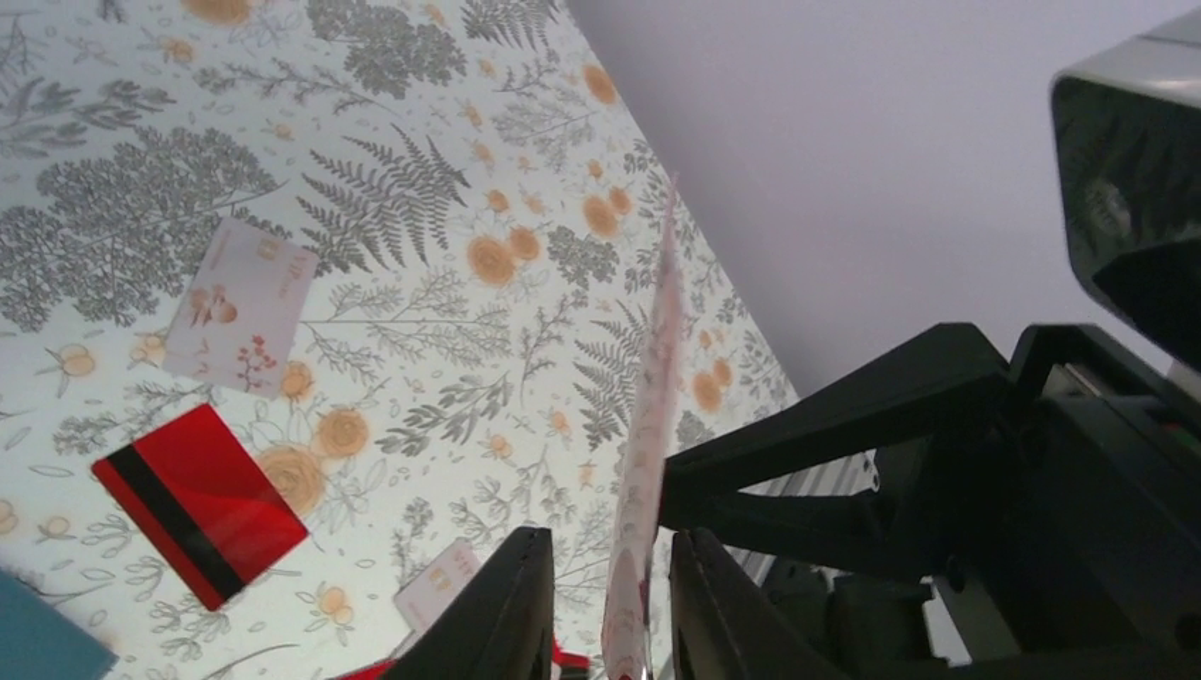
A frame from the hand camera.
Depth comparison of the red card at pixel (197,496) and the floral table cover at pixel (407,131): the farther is the floral table cover.
